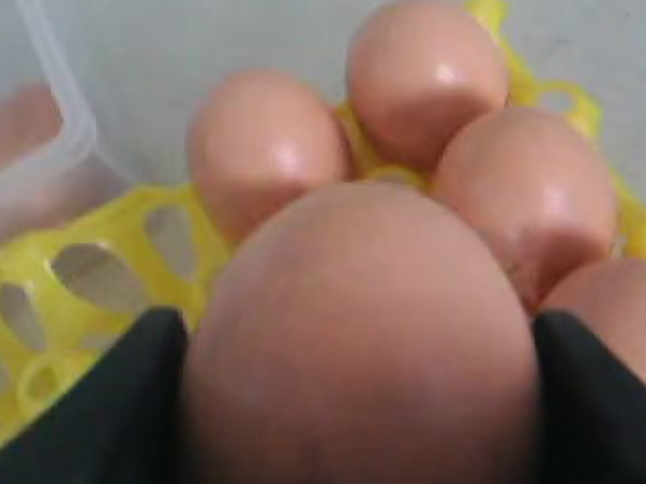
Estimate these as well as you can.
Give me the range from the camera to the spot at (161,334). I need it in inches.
4.3in

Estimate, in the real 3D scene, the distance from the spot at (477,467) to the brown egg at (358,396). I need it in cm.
1.3cm

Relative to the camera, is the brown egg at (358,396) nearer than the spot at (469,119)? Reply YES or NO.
YES

